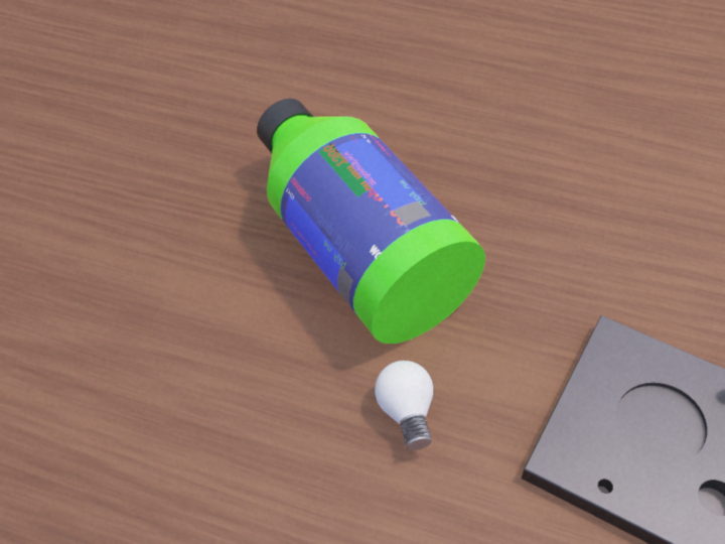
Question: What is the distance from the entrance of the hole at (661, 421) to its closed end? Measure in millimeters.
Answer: About 3 mm.

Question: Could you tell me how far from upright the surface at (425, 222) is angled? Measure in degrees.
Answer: About 76 deg.

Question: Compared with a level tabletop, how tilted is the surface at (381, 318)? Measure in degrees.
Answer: About 90 deg.

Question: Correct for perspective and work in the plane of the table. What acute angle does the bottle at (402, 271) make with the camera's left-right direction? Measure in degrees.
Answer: About 57 deg.

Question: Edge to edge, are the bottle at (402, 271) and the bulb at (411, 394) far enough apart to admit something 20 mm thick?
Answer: Nope.

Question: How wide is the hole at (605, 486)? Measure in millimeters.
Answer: About 7 mm.

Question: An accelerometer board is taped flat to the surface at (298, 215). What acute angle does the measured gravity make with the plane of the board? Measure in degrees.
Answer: About 21 deg.

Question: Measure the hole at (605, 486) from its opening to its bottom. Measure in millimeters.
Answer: About 9 mm.

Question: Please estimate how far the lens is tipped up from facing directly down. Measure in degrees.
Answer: About 36 deg.

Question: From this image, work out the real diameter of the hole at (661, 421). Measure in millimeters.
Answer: About 39 mm.

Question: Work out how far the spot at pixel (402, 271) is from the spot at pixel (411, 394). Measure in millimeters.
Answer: About 54 mm.

